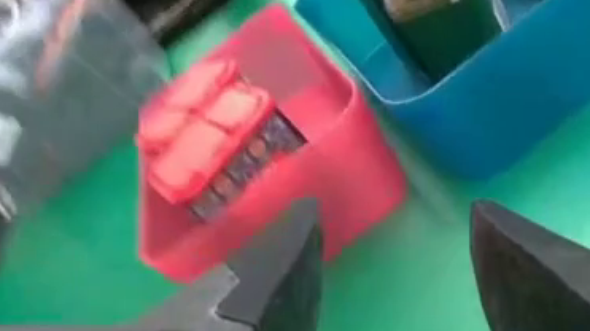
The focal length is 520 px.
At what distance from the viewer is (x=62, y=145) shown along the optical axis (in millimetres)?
562

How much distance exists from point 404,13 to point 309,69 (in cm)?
16.8

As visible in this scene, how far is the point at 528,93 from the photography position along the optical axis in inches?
8.32

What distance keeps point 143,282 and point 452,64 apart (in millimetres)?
238

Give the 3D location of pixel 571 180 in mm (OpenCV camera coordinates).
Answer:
(116, 7, 208)

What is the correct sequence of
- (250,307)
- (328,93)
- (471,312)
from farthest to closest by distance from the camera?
1. (328,93)
2. (471,312)
3. (250,307)

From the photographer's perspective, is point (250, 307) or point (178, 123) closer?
point (250, 307)

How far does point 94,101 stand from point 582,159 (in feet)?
1.55

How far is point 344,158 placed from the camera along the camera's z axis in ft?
0.75

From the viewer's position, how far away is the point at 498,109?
21.2 centimetres

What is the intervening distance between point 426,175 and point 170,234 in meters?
0.13

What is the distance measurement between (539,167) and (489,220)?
146 mm

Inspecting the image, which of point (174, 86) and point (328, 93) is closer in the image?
point (174, 86)

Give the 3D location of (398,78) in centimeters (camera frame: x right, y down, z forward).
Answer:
(6.7, -5.6, 32.6)

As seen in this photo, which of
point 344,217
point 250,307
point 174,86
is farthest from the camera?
point 174,86

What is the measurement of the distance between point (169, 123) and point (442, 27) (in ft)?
0.47

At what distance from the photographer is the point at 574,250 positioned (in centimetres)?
7.6

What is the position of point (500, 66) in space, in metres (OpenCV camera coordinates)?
(0.082, -0.040, 0.199)

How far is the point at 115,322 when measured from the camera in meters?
0.34

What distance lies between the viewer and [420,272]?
8.82 inches

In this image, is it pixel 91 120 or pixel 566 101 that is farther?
pixel 91 120

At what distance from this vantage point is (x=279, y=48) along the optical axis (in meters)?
0.38

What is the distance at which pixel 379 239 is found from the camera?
253 millimetres
